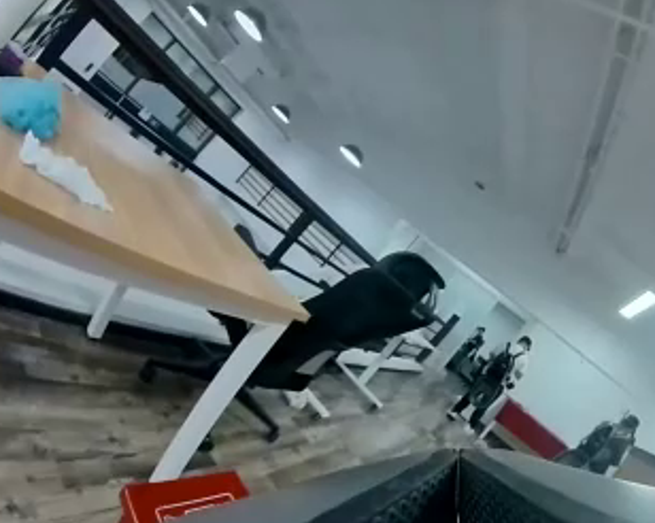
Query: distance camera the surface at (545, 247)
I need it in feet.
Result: 15.8
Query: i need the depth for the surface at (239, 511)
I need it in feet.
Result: 0.2
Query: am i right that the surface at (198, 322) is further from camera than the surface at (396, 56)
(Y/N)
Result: N
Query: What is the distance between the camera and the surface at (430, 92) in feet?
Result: 13.5
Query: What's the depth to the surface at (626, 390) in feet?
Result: 10.9
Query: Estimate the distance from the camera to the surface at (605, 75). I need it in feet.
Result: 5.9
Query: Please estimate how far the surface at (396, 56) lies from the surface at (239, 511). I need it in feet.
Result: 16.4
